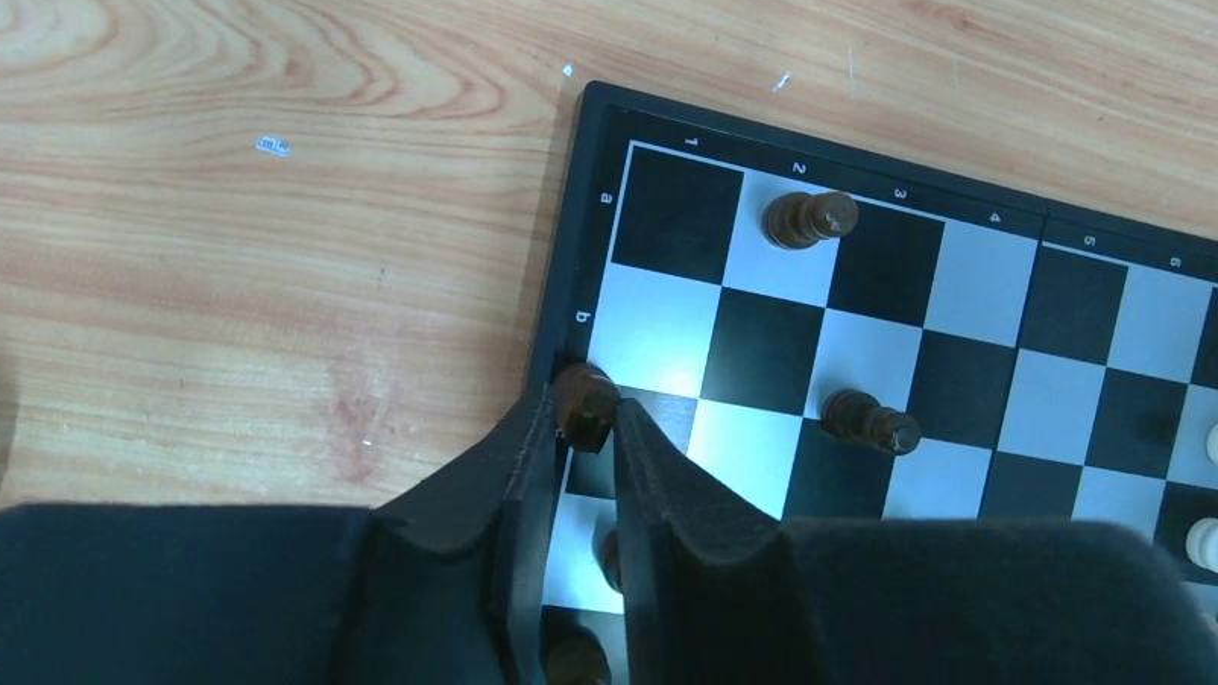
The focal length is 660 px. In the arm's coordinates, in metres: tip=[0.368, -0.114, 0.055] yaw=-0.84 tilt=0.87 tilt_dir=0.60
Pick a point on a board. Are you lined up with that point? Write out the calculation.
Board: at (1006, 309)
Spot straight below the gripper: (582, 408)
Offset right in the picture ≈ 0.130 m
Offset up in the picture ≈ 0.026 m
Picture right, in the arm's axes = (cos(yaw), sin(yaw)) = (cos(-0.84), sin(-0.84)) = (0.667, -0.745)
Picture up, in the arm's axes = (-sin(yaw), cos(yaw)) = (0.745, 0.667)
Move = offset right * picture right + offset up * picture up = 0.130 * (0.667, -0.745) + 0.026 * (0.745, 0.667) = (0.106, -0.080) m
Target = tip + move = (0.368, -0.114) + (0.106, -0.080) = (0.474, -0.194) m
Distance to move = sqrt(0.106^2 + (-0.080)^2) = 0.133 m
Lined up (within 0.02 m)? 0.133 >= 0.02, so no
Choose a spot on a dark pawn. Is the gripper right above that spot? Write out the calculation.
Dark pawn: at (857, 419)
Spot straight below the gripper: (582, 408)
Offset right in the picture ≈ 0.075 m
Offset up in the picture ≈ -0.006 m
Picture right, in the arm's axes = (cos(yaw), sin(yaw)) = (cos(-0.84), sin(-0.84)) = (0.667, -0.745)
Picture up, in the arm's axes = (-sin(yaw), cos(yaw)) = (0.745, 0.667)
Move = offset right * picture right + offset up * picture up = 0.075 * (0.667, -0.745) + (-0.006) * (0.745, 0.667) = (0.046, -0.060) m
Target = tip + move = (0.368, -0.114) + (0.046, -0.060) = (0.414, -0.174) m
Distance to move = sqrt(0.046^2 + (-0.060)^2) = 0.076 m
Lined up (within 0.02 m)? 0.076 >= 0.02, so no
